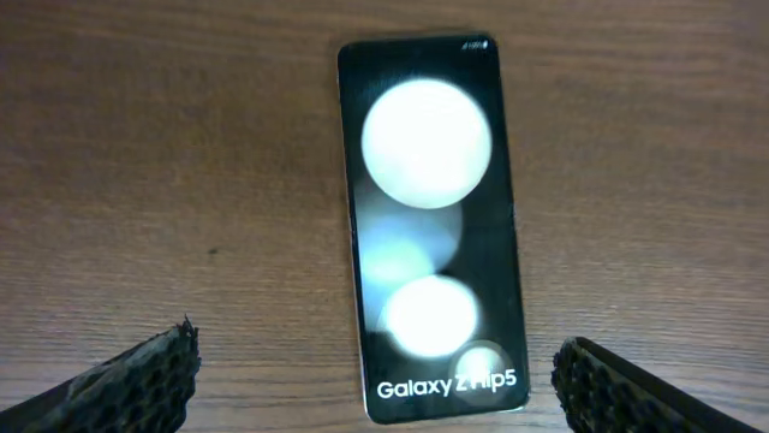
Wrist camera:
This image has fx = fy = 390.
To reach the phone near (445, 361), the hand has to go right.
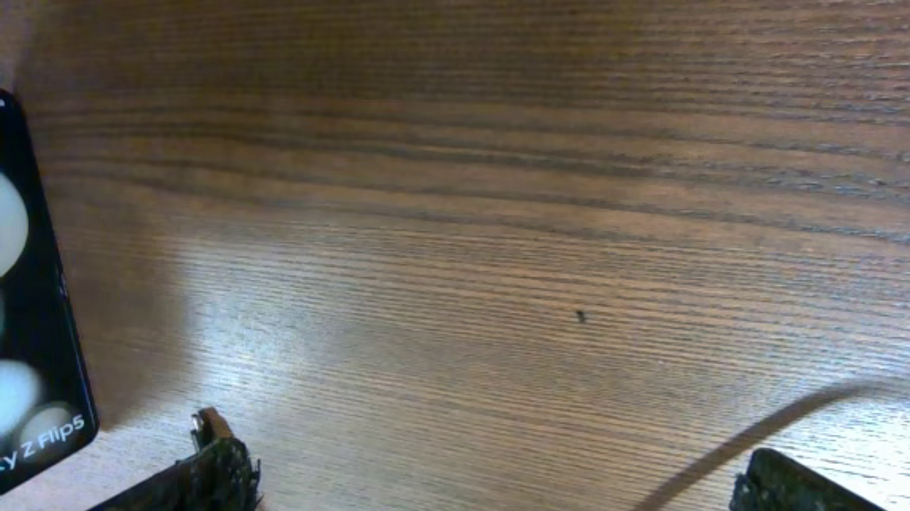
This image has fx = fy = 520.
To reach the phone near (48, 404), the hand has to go left.
